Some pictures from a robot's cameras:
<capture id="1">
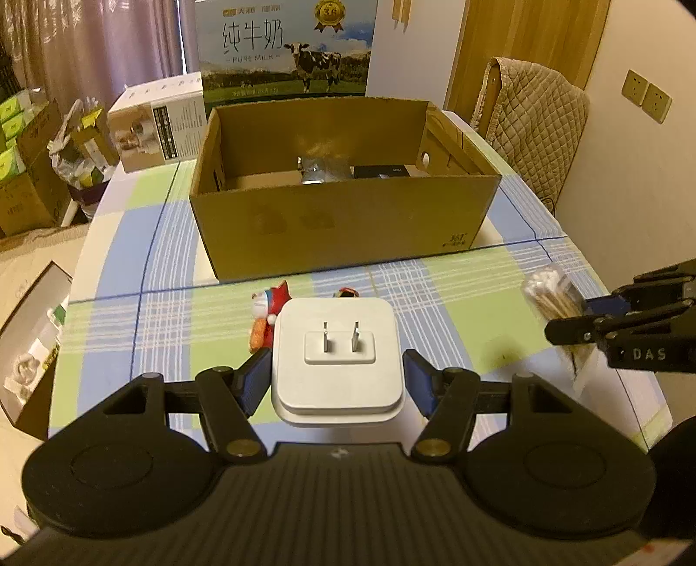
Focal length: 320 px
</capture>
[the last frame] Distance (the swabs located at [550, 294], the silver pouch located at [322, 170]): 322 mm
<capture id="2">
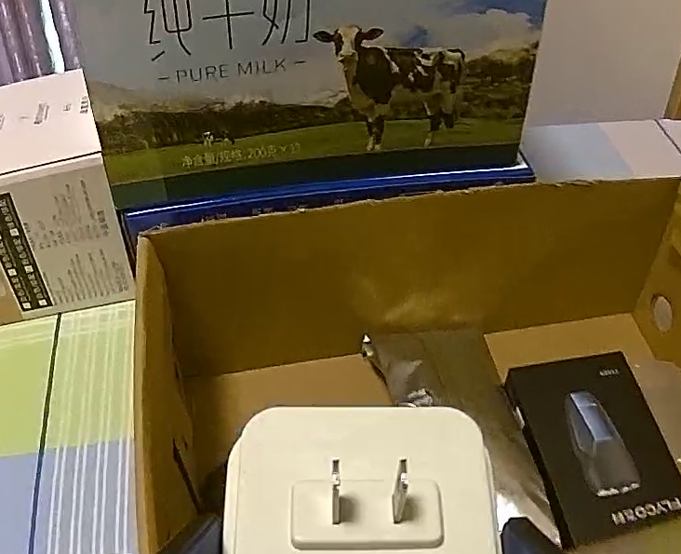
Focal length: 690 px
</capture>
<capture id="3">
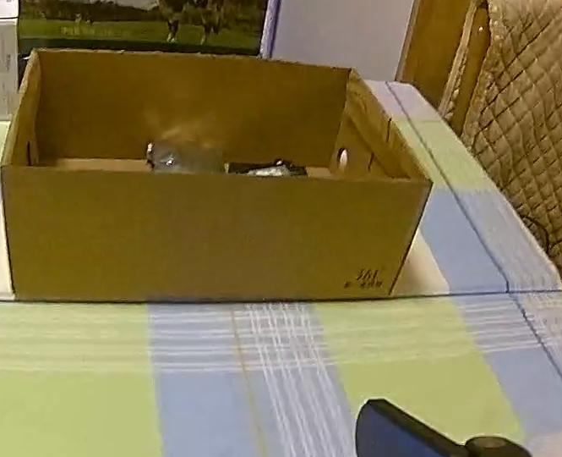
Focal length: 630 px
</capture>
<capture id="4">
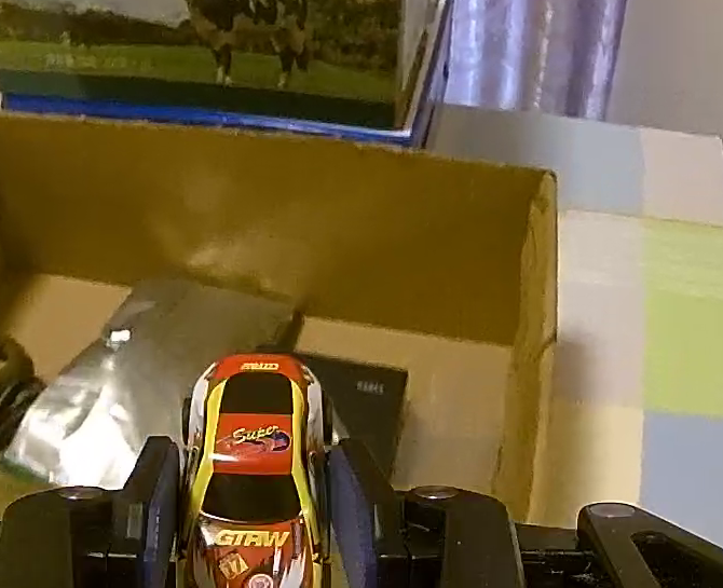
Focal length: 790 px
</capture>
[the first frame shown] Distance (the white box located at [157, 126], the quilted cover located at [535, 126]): 922 mm
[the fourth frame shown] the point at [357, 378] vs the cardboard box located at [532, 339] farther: the point at [357, 378]
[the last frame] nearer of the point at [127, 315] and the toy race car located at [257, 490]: the toy race car located at [257, 490]
